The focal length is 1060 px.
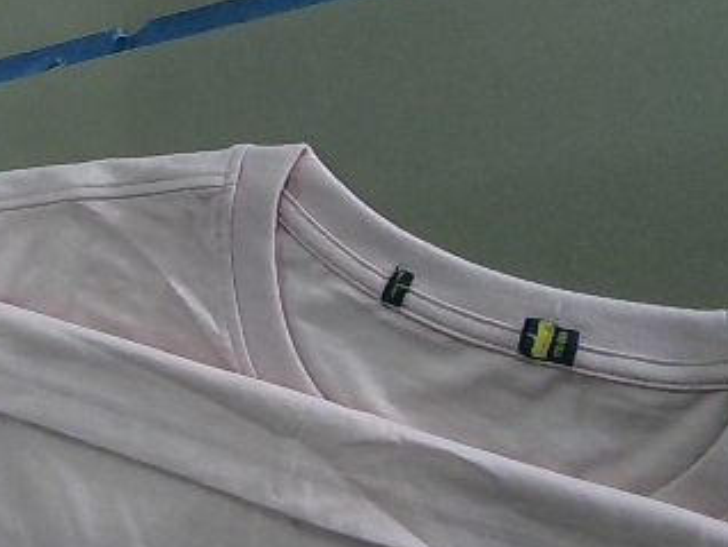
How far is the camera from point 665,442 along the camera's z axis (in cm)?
33.7

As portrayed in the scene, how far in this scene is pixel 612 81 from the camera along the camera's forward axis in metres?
0.35

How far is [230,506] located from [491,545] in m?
0.09

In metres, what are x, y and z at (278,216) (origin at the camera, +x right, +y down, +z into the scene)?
(-0.030, -0.020, 0.368)

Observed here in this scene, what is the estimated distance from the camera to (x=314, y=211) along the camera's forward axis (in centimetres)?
36.5

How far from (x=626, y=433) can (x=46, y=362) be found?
19.8 cm

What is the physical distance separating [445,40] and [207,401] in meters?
0.15

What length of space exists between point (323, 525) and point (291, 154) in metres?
0.12

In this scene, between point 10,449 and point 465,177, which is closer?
point 465,177

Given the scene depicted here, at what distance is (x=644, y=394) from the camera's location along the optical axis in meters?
0.34

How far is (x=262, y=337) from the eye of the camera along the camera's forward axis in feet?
1.20

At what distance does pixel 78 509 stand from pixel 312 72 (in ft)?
0.58

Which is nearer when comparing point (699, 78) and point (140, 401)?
point (699, 78)

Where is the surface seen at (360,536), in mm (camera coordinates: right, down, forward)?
(-2, 84, 349)

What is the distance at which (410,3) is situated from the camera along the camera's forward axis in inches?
14.42

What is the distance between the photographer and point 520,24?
35.8 centimetres

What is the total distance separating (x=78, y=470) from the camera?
0.37 meters

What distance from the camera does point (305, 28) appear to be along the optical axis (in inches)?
14.71

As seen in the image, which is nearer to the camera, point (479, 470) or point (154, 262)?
point (479, 470)

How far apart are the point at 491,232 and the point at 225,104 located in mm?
105

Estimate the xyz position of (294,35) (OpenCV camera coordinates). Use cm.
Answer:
(-2.5, -8.5, 37.5)
